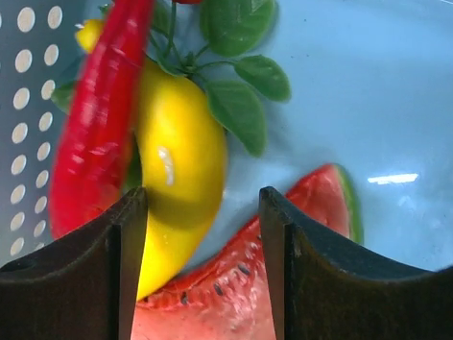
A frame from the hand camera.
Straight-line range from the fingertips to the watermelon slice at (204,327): 7.5 cm.
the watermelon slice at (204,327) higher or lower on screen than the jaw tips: Lower.
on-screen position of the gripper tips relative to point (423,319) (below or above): Above.
